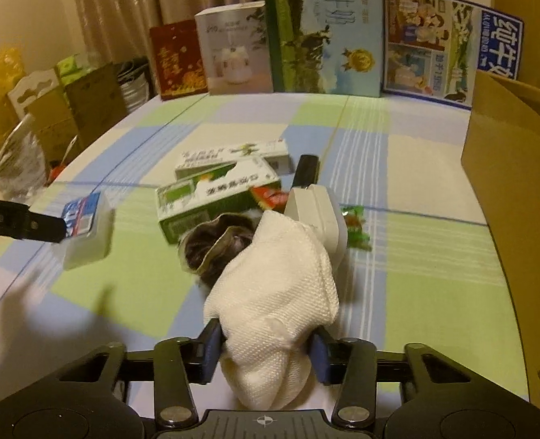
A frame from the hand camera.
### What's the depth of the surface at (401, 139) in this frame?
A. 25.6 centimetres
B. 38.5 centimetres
B

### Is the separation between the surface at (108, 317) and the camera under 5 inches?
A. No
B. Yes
A

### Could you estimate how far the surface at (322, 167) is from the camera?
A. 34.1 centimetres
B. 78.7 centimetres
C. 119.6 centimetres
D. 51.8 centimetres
A

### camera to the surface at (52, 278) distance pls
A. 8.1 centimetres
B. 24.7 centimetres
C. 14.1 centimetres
B

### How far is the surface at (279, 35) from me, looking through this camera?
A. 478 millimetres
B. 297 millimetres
A

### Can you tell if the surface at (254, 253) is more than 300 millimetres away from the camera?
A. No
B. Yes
A

